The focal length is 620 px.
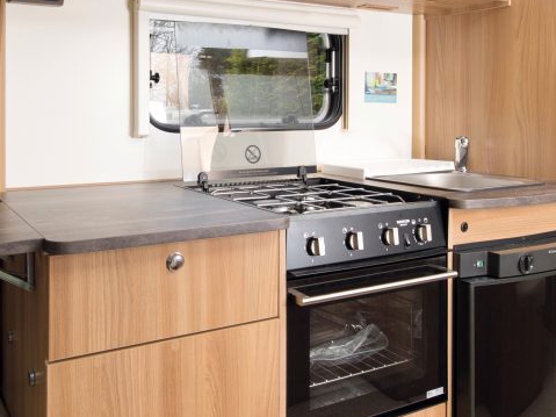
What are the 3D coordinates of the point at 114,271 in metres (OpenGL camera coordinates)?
(-0.33, -0.13, -1.23)

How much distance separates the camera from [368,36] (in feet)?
8.35

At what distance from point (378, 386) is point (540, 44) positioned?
4.45ft

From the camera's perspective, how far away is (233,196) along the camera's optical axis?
182cm

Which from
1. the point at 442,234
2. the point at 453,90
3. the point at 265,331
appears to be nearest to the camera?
the point at 265,331

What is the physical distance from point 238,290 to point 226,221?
0.54 feet

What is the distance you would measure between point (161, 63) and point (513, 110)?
1.30m

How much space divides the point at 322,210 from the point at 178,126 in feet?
2.42

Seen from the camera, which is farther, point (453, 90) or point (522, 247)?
point (453, 90)

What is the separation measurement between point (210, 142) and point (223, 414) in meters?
0.93

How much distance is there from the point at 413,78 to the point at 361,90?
0.29 metres

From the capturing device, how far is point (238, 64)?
2175 millimetres

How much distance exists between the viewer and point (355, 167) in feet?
7.18

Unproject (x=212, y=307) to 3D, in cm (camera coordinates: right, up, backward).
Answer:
(-14, -22, -136)

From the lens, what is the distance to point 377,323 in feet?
5.58

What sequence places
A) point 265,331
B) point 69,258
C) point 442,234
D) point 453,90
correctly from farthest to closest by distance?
point 453,90, point 442,234, point 265,331, point 69,258

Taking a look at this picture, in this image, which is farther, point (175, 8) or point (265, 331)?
point (175, 8)

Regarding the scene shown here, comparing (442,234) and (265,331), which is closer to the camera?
(265,331)

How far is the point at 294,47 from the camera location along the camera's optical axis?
7.75ft

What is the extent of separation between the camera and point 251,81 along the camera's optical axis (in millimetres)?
2151

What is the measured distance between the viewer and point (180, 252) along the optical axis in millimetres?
1303

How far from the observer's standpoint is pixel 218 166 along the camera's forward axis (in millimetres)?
2014

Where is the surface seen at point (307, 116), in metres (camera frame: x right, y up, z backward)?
(0.10, 0.33, -2.24)
